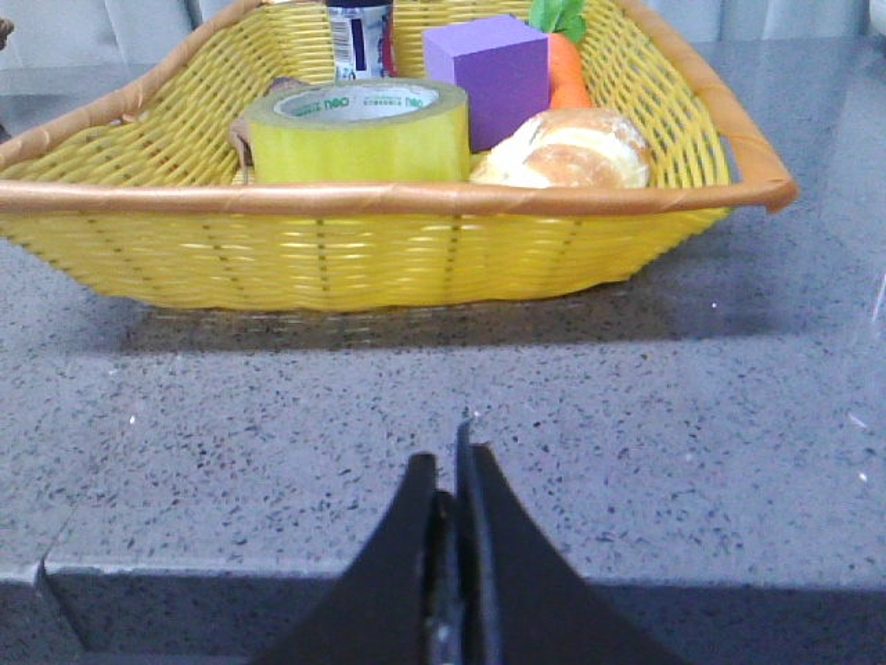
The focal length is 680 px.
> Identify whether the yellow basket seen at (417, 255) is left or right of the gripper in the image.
left
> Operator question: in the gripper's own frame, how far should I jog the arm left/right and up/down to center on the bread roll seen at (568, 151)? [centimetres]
right: 5.0 cm / up: 3.5 cm
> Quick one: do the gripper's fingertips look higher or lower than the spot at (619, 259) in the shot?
lower
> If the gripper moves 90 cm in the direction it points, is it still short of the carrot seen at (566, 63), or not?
no
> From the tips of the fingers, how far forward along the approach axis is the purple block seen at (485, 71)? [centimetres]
32.2 cm
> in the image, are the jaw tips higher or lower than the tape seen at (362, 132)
lower
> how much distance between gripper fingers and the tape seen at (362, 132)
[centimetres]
21.7 cm
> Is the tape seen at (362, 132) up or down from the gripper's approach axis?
up
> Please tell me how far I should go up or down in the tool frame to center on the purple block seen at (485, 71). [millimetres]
up: 65 mm
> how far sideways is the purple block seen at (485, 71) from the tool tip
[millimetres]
right: 21 mm
